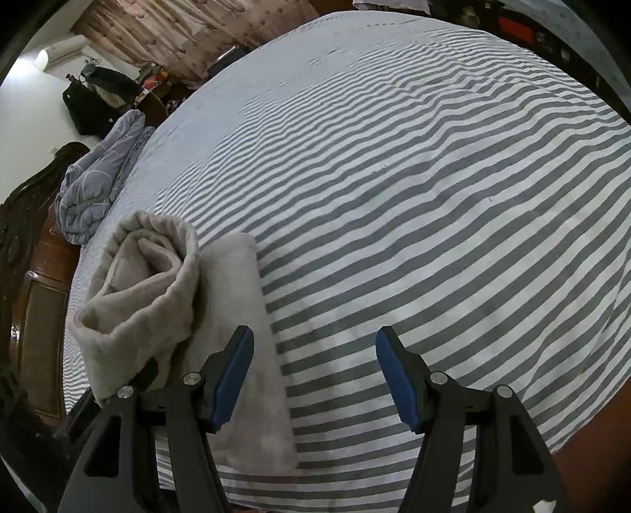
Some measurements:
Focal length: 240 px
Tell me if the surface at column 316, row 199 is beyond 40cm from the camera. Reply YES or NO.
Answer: NO.
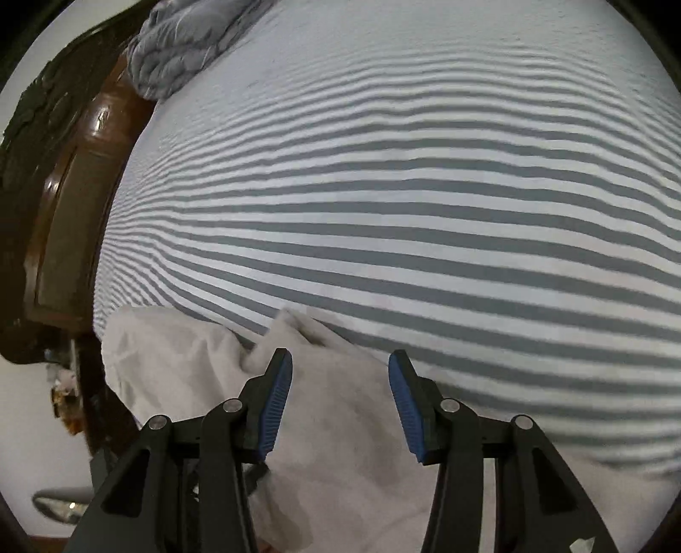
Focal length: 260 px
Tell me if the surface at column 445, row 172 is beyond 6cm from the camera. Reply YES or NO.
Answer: YES.
